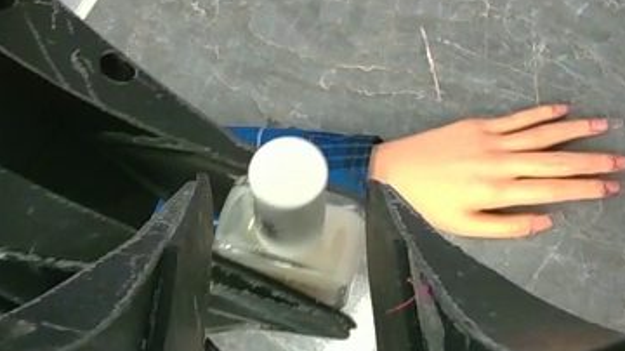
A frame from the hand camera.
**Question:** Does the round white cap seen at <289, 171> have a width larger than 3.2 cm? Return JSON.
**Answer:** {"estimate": false}

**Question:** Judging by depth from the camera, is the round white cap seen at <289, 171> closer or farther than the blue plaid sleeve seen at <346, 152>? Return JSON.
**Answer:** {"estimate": "closer"}

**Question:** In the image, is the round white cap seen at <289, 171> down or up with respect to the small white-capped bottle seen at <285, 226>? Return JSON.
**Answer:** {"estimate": "up"}

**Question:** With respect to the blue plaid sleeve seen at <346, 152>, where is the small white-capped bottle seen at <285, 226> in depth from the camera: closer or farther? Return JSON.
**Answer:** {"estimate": "closer"}

